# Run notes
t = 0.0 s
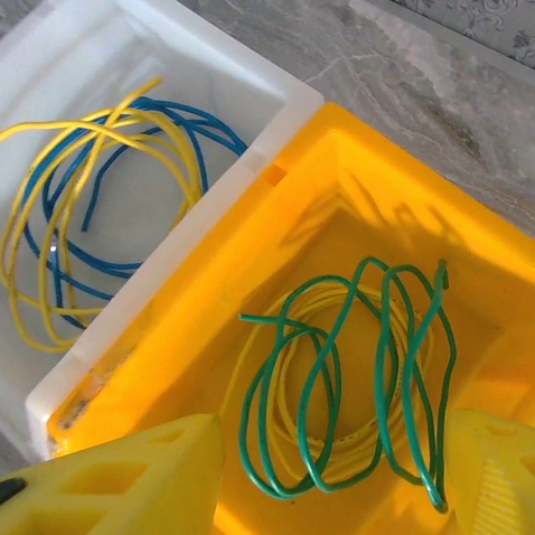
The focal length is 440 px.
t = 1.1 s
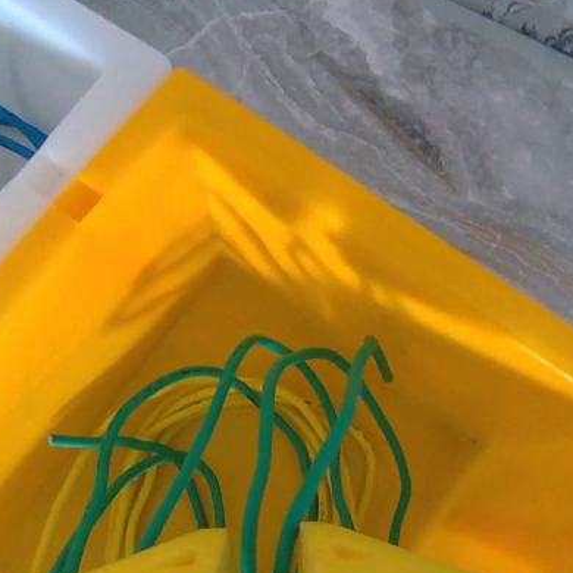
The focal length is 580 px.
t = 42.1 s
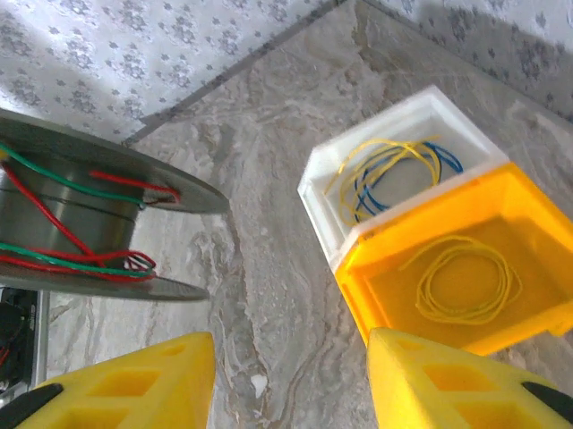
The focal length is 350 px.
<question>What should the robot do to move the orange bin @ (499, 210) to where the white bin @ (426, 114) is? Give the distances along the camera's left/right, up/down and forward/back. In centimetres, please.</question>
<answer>5.2 centimeters to the left, 10.3 centimeters up and 4.3 centimeters forward</answer>
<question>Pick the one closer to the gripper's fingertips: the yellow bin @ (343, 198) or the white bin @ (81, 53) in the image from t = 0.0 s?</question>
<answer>the yellow bin</answer>
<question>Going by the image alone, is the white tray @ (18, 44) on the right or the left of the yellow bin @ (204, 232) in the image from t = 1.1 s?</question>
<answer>left</answer>
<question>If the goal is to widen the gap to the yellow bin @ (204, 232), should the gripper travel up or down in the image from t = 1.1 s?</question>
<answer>down</answer>
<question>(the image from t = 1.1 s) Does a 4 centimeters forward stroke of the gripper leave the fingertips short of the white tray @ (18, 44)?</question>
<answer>yes</answer>
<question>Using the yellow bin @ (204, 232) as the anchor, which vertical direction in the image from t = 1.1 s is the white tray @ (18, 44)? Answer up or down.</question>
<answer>up</answer>
